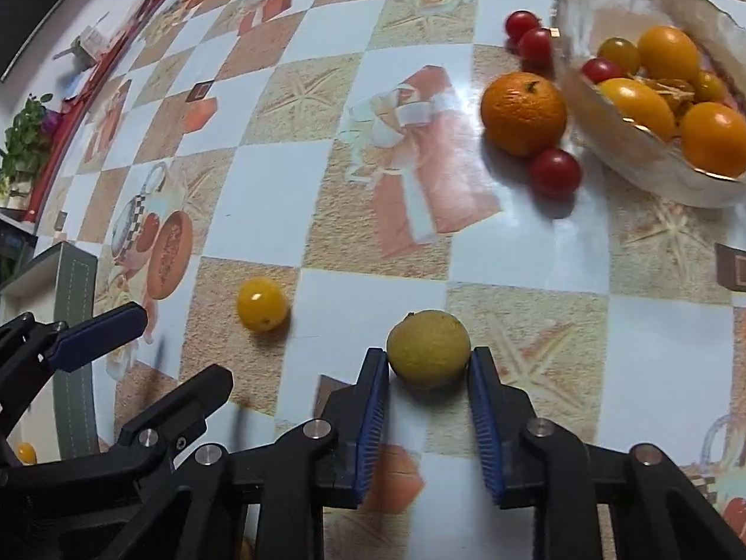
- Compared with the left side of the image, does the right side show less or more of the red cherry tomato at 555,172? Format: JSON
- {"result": "more"}
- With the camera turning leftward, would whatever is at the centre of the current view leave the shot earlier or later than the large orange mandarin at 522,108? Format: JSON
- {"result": "later"}
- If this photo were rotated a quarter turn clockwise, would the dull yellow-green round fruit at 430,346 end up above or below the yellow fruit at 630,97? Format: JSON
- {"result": "above"}
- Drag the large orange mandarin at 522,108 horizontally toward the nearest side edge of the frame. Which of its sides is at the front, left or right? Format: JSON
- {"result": "right"}
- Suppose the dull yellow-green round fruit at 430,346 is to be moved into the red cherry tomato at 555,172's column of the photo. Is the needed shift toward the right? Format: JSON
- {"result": "yes"}
